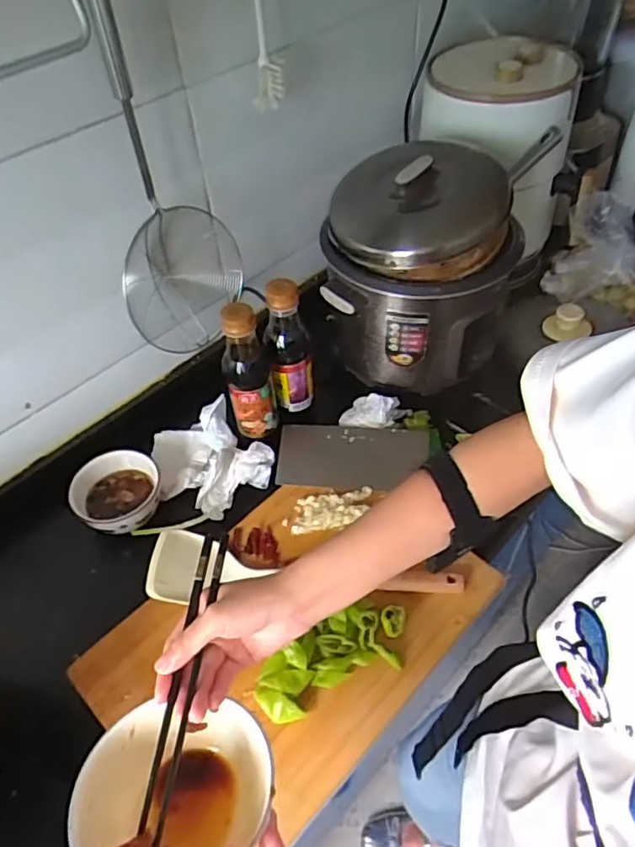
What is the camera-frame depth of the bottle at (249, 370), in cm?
82.8
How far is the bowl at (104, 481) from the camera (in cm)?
82.3
